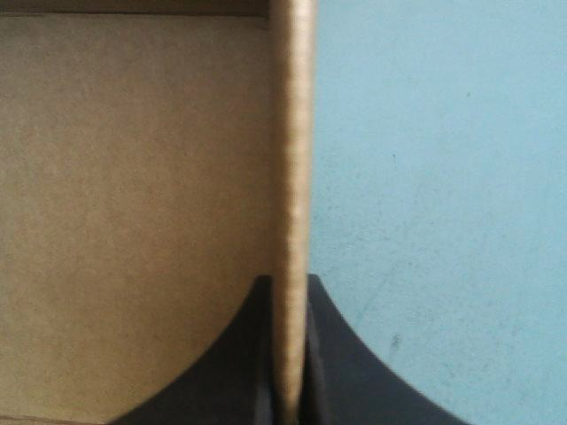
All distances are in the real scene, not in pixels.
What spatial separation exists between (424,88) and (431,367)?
0.739 feet

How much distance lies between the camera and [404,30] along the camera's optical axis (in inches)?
15.39

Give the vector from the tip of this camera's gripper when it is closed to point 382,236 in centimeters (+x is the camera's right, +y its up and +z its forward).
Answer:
(7.8, -0.3, 22.4)

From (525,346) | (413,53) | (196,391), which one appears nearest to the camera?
(196,391)

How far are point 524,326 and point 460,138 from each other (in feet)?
0.50

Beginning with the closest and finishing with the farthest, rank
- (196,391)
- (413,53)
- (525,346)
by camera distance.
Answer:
(196,391) → (525,346) → (413,53)

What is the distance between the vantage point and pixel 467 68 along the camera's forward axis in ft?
1.26

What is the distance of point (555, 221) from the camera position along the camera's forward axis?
35.3 centimetres

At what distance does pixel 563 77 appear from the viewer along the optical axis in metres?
0.39

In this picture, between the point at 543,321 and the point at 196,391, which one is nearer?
the point at 196,391

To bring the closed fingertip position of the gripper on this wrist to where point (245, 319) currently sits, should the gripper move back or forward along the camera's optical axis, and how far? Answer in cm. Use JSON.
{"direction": "back", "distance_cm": 2.9}

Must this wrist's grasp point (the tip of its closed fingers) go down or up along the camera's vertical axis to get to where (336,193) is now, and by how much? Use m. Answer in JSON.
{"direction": "up", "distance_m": 0.031}

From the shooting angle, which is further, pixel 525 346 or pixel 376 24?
pixel 376 24

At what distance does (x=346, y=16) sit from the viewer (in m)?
0.39

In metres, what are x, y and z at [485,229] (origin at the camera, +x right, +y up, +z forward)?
(0.161, -0.030, 0.349)

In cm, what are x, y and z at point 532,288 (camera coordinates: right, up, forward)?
(19.2, -7.4, 33.9)

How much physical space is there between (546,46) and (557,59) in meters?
0.01

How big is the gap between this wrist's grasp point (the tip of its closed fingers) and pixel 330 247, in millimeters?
224

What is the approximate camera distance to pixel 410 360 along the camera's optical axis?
32.4cm

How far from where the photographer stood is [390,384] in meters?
0.07

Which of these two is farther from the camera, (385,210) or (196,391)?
(385,210)

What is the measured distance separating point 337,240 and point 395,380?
27.2 cm

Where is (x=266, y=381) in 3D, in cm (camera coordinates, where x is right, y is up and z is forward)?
(-0.3, -3.1, 7.2)

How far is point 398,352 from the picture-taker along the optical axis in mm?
325

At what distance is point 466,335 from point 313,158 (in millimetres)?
178

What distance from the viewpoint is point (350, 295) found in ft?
1.10

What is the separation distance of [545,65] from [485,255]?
18.1 centimetres
